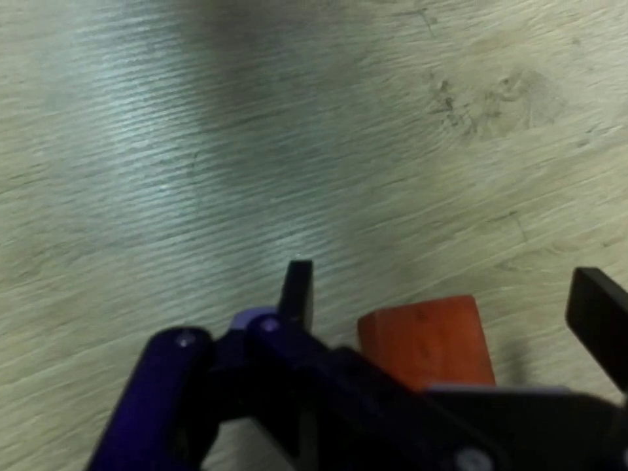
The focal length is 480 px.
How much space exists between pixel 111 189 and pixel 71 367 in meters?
0.08

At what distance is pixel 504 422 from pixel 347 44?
0.21 m

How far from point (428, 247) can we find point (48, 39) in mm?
206

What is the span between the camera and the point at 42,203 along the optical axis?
217mm

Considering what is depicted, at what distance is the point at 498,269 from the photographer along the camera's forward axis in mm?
225

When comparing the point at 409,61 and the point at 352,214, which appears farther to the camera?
the point at 409,61

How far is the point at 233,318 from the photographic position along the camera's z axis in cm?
21.0

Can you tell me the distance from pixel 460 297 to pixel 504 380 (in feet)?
0.18

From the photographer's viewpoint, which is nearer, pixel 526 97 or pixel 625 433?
pixel 625 433

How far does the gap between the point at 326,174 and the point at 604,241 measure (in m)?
0.14

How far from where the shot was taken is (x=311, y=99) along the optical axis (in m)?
0.24

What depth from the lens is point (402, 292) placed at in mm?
219

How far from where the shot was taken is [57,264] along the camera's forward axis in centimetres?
21.1

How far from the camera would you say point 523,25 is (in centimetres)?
26.3

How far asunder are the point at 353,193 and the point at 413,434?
0.536ft

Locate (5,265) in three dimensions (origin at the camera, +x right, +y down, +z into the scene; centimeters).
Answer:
(-12.9, 1.3, 20.9)

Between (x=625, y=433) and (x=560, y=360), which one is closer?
(x=625, y=433)

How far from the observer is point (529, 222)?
0.23 metres

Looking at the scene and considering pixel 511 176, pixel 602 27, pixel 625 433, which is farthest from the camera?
pixel 602 27

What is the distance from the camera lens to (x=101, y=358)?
0.20 meters

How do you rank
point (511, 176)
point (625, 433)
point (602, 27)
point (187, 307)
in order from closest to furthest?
1. point (625, 433)
2. point (187, 307)
3. point (511, 176)
4. point (602, 27)

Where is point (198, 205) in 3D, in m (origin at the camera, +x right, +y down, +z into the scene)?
(-0.052, -0.014, 0.222)

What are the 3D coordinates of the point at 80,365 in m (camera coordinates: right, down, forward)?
(-0.095, 0.053, 0.201)
